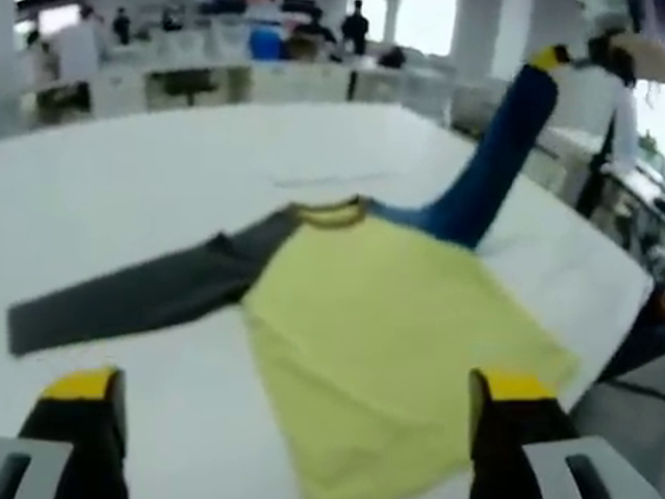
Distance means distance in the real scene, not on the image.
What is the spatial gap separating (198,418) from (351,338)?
177 mm

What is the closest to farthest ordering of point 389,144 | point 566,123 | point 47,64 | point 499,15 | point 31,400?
point 31,400, point 389,144, point 47,64, point 499,15, point 566,123

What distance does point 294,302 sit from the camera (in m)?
0.38

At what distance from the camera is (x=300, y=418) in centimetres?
27.6

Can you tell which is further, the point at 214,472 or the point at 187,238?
the point at 187,238

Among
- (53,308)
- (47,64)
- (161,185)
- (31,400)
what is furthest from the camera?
(47,64)

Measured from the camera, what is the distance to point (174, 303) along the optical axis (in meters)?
0.35

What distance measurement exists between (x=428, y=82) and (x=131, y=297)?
2768 mm

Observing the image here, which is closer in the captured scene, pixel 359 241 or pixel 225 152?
pixel 359 241

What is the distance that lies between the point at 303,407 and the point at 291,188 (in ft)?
1.37

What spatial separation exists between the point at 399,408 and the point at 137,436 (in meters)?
0.24

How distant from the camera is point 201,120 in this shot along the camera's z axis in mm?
892

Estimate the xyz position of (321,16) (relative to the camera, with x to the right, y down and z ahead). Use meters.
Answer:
(-0.084, -3.710, 4.519)

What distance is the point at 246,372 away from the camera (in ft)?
1.00

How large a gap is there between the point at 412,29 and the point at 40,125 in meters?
5.40

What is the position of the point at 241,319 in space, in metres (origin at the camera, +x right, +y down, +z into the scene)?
(-0.098, 0.078, 0.358)

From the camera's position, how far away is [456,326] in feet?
1.28

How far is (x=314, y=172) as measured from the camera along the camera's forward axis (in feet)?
2.24

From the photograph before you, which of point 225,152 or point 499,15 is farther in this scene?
point 499,15

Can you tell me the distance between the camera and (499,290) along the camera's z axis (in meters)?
0.46

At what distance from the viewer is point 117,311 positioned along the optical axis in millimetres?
323

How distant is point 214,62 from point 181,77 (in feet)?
3.00

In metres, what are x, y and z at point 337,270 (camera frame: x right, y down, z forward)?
(0.006, 0.027, 0.443)
